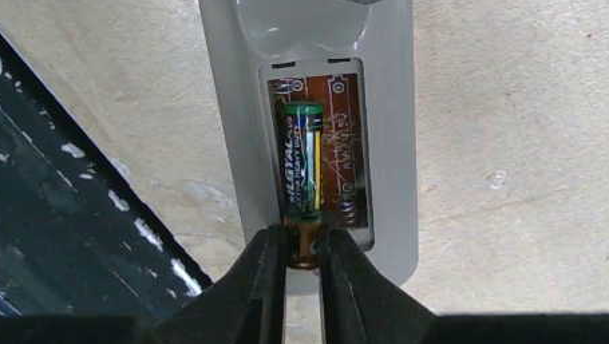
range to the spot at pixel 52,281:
19.4 centimetres.
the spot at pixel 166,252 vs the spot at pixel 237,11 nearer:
The spot at pixel 237,11.
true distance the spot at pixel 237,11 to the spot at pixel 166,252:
9.2 centimetres.
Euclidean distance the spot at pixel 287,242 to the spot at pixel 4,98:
8.8 centimetres.
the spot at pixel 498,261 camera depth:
19.0 centimetres.
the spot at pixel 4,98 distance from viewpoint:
15.9 centimetres.
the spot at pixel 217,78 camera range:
13.9 centimetres.
